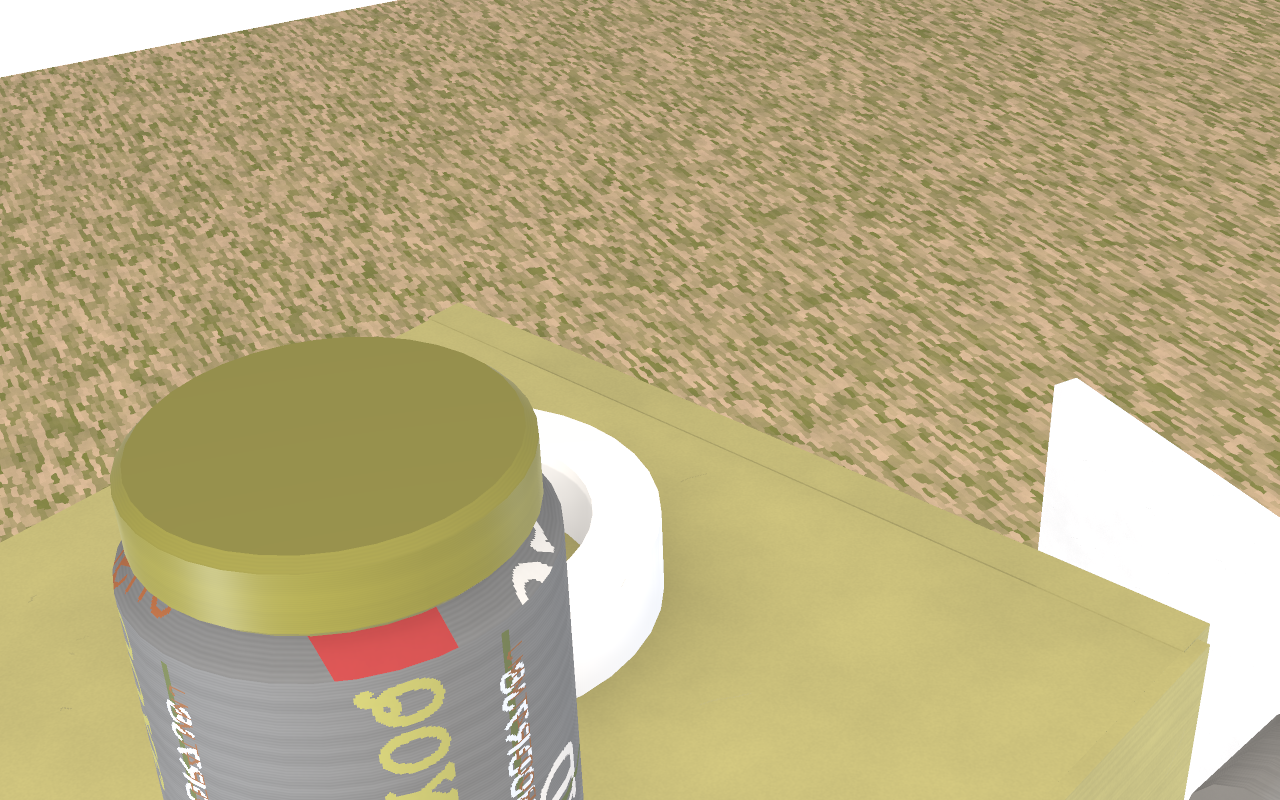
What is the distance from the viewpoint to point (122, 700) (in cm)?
44.1

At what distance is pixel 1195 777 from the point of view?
4.116ft

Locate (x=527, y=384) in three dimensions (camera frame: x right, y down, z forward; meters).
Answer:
(-0.036, -0.005, 0.564)

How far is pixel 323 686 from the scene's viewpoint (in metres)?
0.27

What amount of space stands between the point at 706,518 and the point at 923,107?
4085 millimetres

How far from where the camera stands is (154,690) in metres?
0.28

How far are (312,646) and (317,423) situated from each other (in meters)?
0.04

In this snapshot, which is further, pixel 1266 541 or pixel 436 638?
pixel 1266 541

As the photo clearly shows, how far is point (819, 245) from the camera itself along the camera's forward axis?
382.4cm

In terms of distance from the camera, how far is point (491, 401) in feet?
0.96

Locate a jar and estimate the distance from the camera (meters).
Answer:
(347, 581), 0.259 meters

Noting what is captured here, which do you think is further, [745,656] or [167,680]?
[745,656]

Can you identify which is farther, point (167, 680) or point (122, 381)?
point (122, 381)

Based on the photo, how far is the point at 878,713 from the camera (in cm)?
42.7

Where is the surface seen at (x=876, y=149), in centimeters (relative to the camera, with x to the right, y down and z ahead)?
(56.4, -59.7, 424.3)

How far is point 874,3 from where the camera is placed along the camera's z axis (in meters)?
5.12

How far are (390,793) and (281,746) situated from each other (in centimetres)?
1.9

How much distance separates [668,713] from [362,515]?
0.18m
